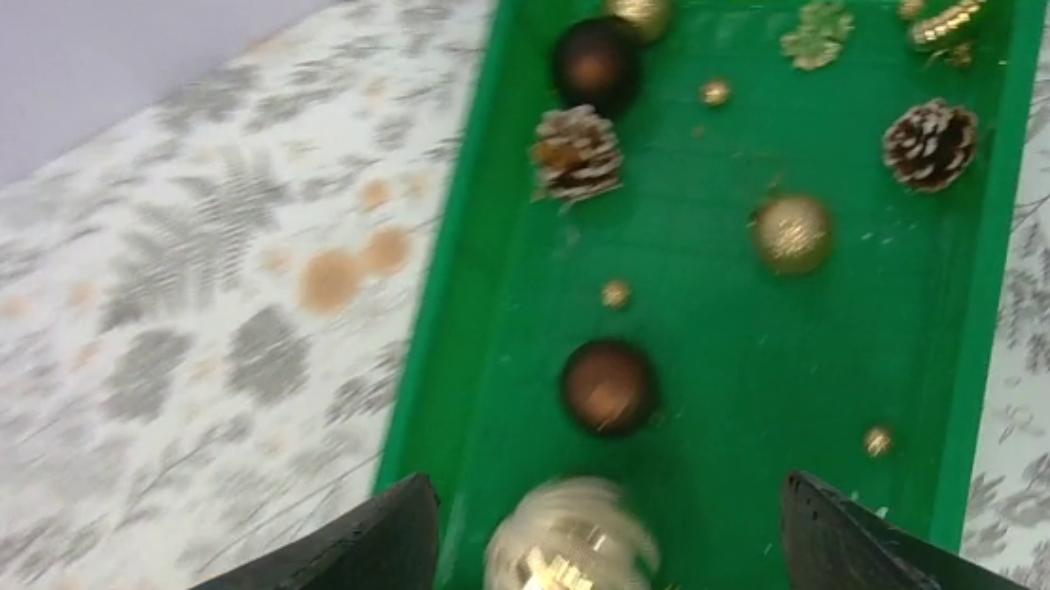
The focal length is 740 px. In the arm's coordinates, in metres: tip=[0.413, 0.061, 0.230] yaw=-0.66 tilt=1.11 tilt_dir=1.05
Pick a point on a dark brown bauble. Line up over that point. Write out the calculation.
Dark brown bauble: pixel (608, 386)
Spot straight below the gripper: (739, 532)
Error right in the image ≈ -0.050 m
Error up in the image ≈ 0.064 m
Image right, in the arm's axes = (cos(yaw), sin(yaw)) = (cos(-0.66), sin(-0.66)) = (0.790, -0.613)
Image up, in the arm's axes = (-sin(yaw), cos(yaw)) = (0.613, 0.790)
Move = error right × image right + error up × image up = -0.050 × (0.790, -0.613) + 0.064 × (0.613, 0.790) = (0.000, 0.081) m
New position = tip + move = (0.413, 0.061) + (0.000, 0.081) = (0.413, 0.142) m
Length of the move = √(0.000² + 0.081²) = 0.081 m
Lined up before moving (within 0.02 m)? 0.081 ≥ 0.02, so no
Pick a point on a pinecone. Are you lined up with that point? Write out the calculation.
Pinecone: pixel (931, 140)
Spot straight below the gripper: (739, 532)
Error right in the image ≈ 0.096 m
Error up in the image ≈ 0.165 m
Image right, in the arm's axes = (cos(yaw), sin(yaw)) = (cos(-0.66), sin(-0.66)) = (0.790, -0.613)
Image up, in the arm's axes = (-sin(yaw), cos(yaw)) = (0.613, 0.790)
Move = error right × image right + error up × image up = 0.096 × (0.790, -0.613) + 0.165 × (0.613, 0.790) = (0.177, 0.072) m
New position = tip + move = (0.413, 0.061) + (0.177, 0.072) = (0.590, 0.133) m
Length of the move = √(0.177² + 0.072²) = 0.191 m
Lined up (within 0.02 m)? 0.191 ≥ 0.02, so no
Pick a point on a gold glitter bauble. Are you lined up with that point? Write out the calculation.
Gold glitter bauble: pixel (791, 225)
Spot straight below the gripper: (739, 532)
Error right in the image ≈ 0.035 m
Error up in the image ≈ 0.133 m
Image right, in the arm's axes = (cos(yaw), sin(yaw)) = (cos(-0.66), sin(-0.66)) = (0.790, -0.613)
Image up, in the arm's axes = (-sin(yaw), cos(yaw)) = (0.613, 0.790)
Move = error right × image right + error up × image up = 0.035 × (0.790, -0.613) + 0.133 × (0.613, 0.790) = (0.109, 0.084) m
New position = tip + move = (0.413, 0.061) + (0.109, 0.084) = (0.522, 0.145) m
Length of the move = √(0.109² + 0.084²) = 0.138 m
Lined up (within 0.02 m)? 0.138 ≥ 0.02, so no
